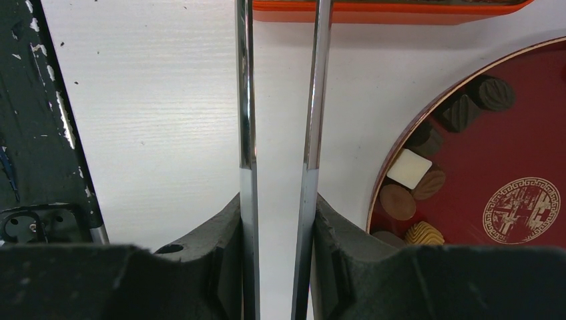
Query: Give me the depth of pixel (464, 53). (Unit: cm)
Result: 22.2 centimetres
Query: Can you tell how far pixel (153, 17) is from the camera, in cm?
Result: 21.1 centimetres
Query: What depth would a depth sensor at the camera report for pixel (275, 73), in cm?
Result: 22.5 centimetres
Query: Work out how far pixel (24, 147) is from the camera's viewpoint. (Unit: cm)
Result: 24.0 centimetres
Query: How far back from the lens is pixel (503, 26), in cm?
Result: 21.6 centimetres
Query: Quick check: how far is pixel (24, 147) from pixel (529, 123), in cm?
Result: 42.1 centimetres
